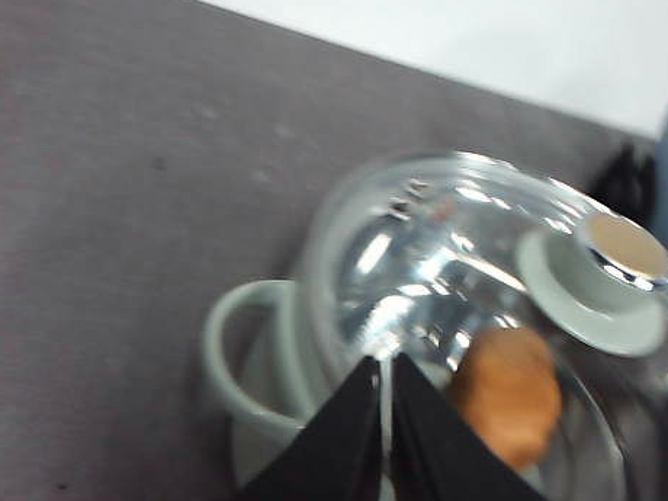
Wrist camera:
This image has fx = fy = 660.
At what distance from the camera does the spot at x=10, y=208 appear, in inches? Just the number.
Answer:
17.4
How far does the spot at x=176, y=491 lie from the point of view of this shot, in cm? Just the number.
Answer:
34.8
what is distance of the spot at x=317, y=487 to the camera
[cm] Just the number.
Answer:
8.3
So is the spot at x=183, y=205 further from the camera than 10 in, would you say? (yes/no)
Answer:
Yes.
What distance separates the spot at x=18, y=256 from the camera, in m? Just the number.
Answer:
0.419
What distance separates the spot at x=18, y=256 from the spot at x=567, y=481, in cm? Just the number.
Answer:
35.2
